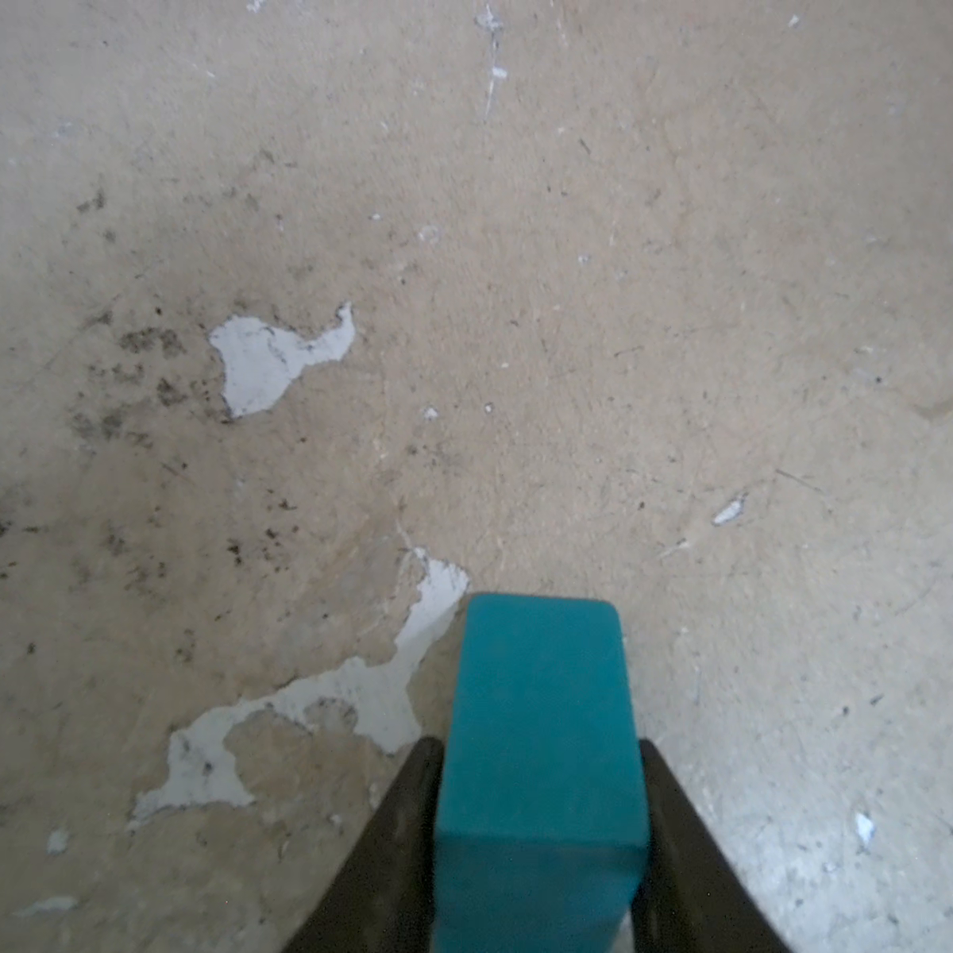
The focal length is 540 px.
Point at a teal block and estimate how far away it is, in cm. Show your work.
Location: (541, 831)
Endpoints: (443, 773), (642, 773)
Size in pixels = 642 - 443 = 199 px
Physical size: about 3.0 cm
Depth = focal length * physical size / size in pixels = 540 * 3.0 / 199 = 8.1 cm
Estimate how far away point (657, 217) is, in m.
0.125
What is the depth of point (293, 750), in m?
0.098
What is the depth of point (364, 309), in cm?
11.7
